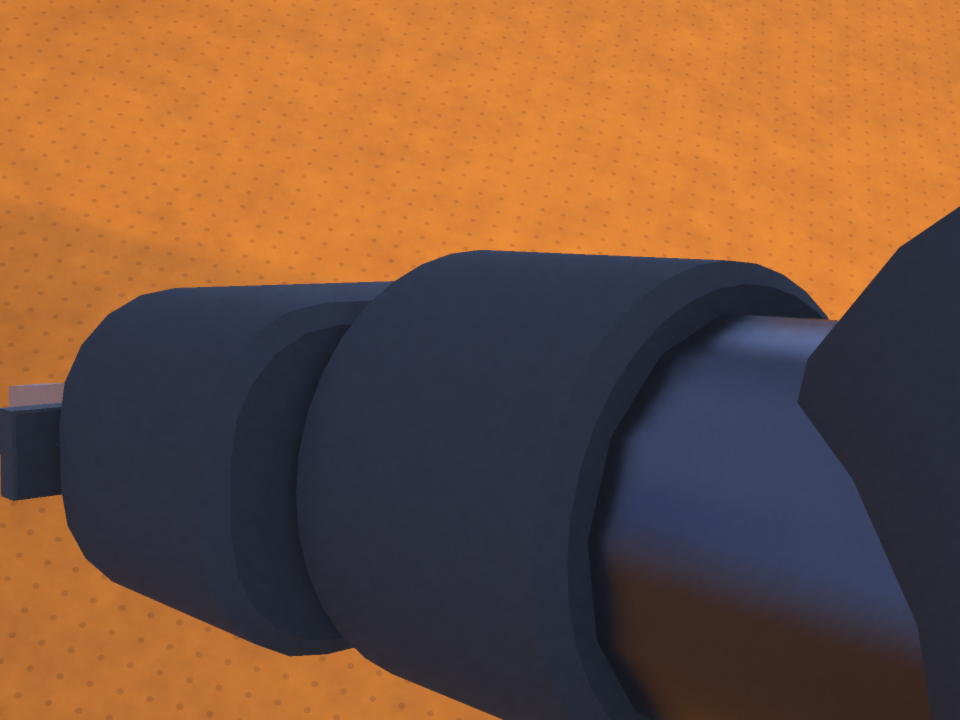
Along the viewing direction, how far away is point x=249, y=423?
Approximately 20.4 centimetres.
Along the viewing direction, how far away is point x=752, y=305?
Approximately 18.8 centimetres.
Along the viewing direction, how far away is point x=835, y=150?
Approximately 203.1 centimetres.
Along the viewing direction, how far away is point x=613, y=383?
Approximately 17.2 centimetres.
